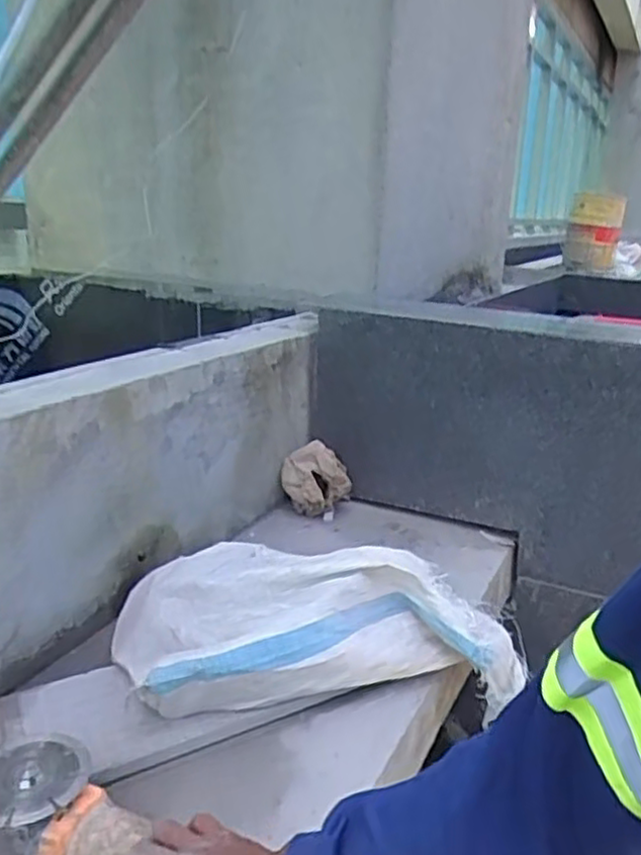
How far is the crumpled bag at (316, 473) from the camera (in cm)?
143.1
